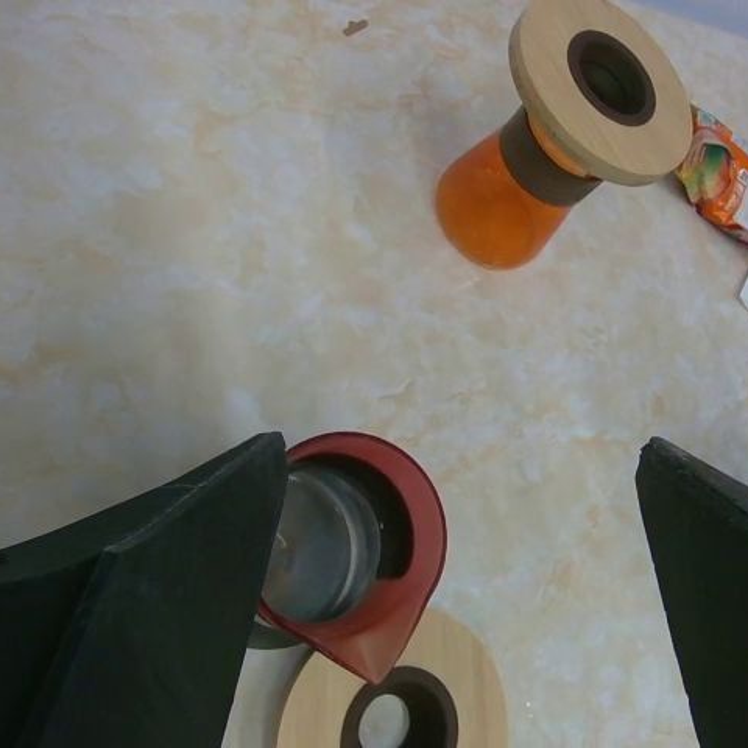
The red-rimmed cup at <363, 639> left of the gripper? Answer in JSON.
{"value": true}
